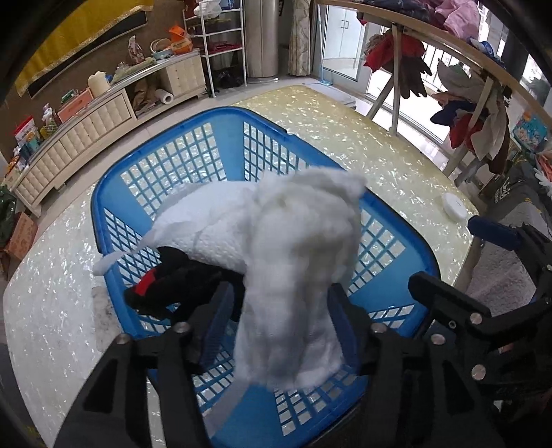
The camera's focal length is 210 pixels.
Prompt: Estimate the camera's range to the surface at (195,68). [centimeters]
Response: 106.3 cm.

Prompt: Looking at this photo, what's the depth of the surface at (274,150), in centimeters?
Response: 18.2 cm.

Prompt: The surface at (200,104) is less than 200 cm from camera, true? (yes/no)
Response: Yes.

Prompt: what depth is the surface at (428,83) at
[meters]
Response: 1.598 m.

